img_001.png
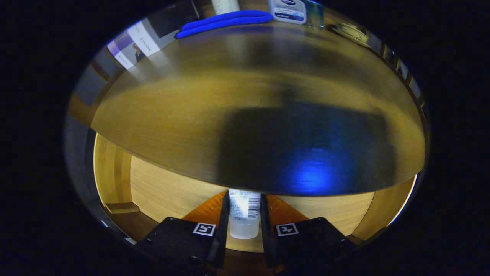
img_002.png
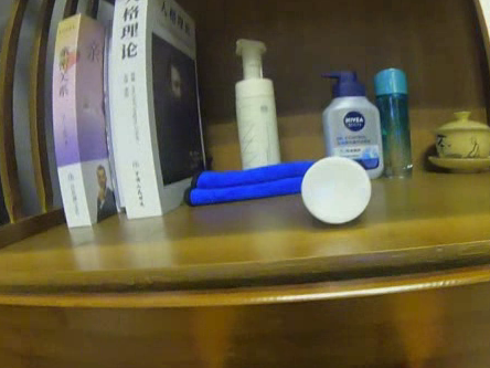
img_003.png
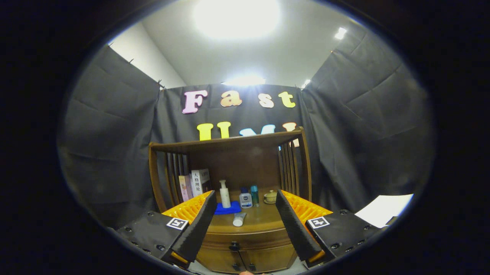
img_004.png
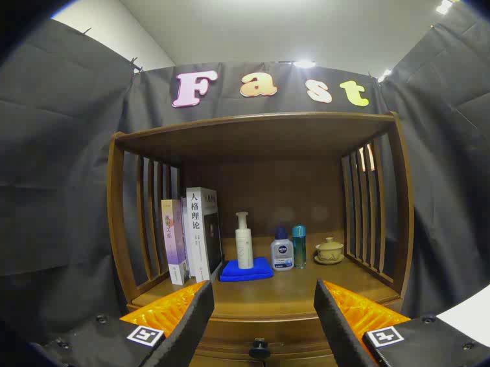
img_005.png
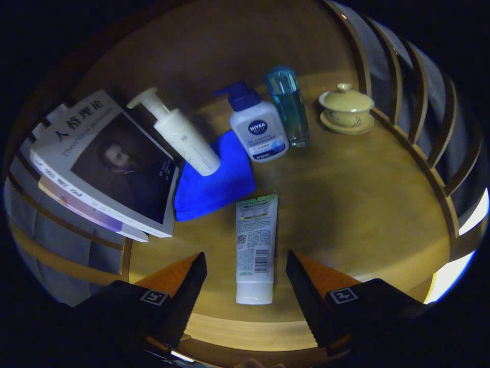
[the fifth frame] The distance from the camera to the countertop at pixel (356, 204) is 161 millimeters.
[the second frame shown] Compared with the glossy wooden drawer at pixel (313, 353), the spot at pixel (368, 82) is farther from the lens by 337 millimeters.
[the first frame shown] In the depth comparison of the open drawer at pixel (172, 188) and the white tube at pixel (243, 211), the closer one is the white tube.
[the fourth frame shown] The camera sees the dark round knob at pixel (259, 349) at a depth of 261 millimeters.
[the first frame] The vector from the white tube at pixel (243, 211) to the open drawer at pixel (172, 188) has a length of 124 millimeters.
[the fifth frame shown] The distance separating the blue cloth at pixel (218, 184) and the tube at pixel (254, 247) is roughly 110 millimeters.
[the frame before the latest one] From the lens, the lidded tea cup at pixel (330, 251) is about 523 millimeters away.
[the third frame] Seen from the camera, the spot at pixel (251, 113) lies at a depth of 1289 millimeters.
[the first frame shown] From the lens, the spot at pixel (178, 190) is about 157 millimeters away.
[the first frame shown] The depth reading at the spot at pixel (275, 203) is 108 millimeters.
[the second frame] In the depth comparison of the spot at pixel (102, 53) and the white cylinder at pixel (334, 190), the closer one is the white cylinder at pixel (334, 190).
